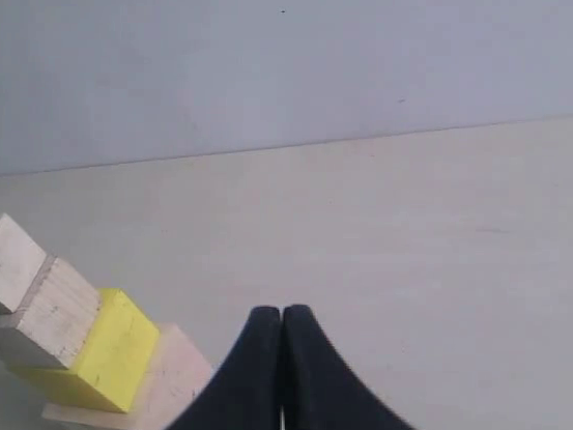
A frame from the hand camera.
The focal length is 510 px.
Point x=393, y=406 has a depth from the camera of 37.5 cm.
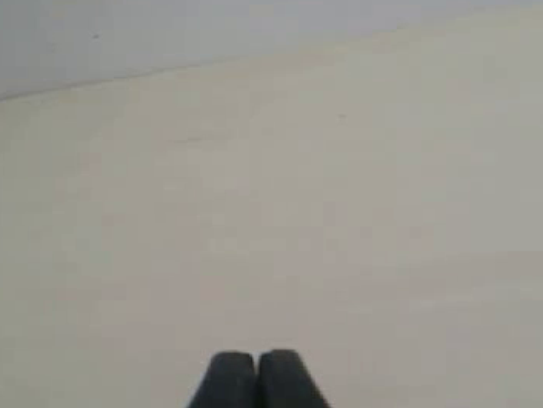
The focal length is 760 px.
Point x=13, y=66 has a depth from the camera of 68.3 cm.
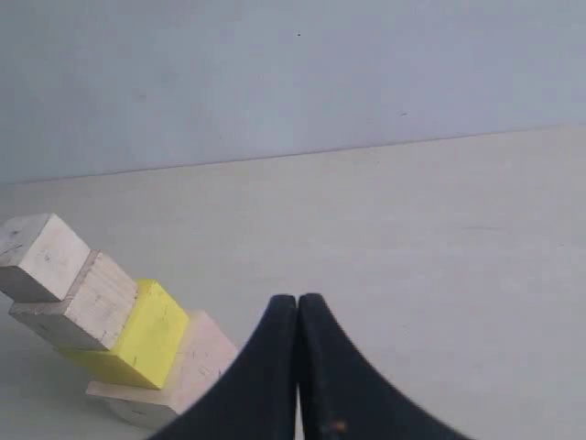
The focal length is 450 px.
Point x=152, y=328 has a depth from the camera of 33.5 cm.
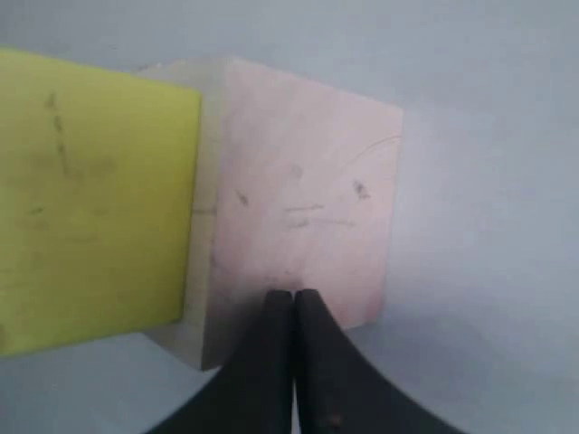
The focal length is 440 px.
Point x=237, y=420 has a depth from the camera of 6.3 cm.
